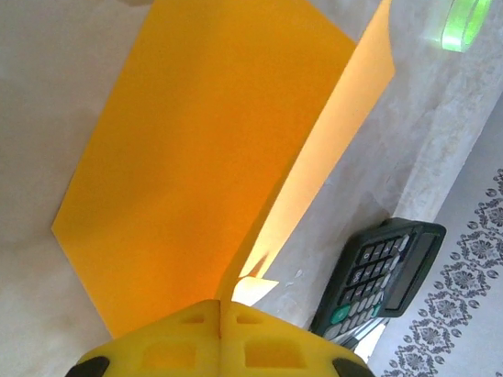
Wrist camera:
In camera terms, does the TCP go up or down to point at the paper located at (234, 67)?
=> up
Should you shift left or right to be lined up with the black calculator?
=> right
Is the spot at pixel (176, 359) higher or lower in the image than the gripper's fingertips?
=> lower
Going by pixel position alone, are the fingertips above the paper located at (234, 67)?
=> no
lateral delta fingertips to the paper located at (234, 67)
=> right 0.005m
